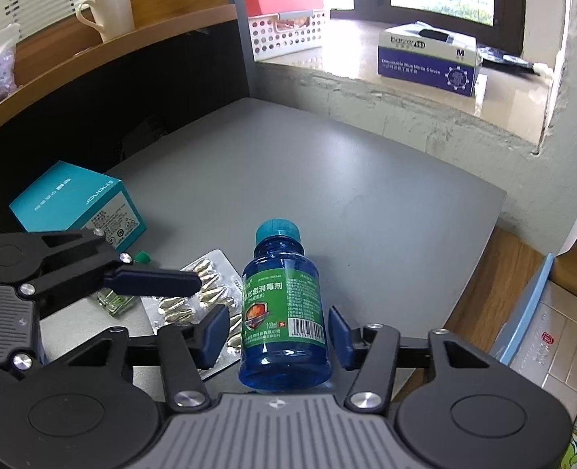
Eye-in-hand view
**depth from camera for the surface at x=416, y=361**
84 millimeters

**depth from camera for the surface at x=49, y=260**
114 millimeters

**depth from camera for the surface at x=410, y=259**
197 millimeters

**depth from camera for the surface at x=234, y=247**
221 millimeters

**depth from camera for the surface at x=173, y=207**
264 millimeters

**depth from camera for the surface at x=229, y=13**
334 millimeters

